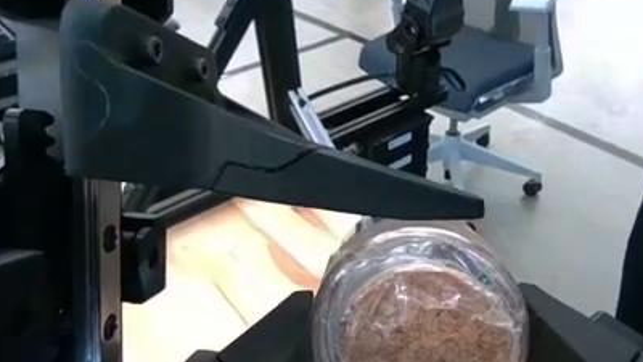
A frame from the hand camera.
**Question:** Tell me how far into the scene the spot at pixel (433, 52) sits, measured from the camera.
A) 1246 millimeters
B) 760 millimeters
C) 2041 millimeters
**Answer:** B

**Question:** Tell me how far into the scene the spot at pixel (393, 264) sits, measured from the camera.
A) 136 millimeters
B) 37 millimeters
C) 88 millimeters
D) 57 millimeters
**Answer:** C

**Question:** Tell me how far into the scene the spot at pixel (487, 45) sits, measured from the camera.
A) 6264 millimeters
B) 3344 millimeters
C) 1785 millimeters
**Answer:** C

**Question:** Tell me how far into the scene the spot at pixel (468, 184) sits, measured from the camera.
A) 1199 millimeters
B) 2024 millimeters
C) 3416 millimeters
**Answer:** B

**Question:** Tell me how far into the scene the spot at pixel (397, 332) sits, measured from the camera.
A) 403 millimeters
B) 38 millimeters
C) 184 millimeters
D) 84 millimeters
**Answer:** D

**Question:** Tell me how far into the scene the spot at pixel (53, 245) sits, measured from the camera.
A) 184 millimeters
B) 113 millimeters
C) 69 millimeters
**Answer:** B

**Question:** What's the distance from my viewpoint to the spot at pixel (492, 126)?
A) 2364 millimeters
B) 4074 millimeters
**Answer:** A

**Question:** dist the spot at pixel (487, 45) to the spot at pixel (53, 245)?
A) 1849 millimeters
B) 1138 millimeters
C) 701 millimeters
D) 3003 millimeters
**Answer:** A

